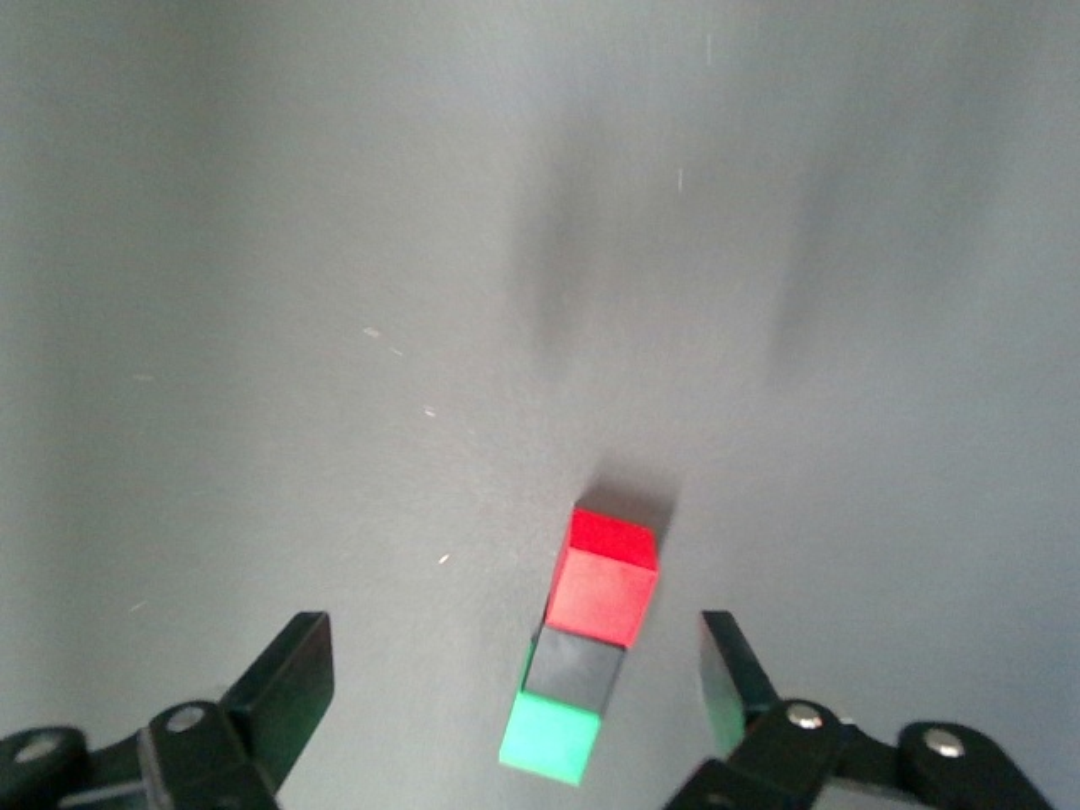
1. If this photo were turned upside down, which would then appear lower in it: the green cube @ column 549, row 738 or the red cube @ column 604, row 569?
the red cube
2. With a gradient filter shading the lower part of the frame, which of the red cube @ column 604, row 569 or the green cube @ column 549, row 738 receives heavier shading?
the green cube
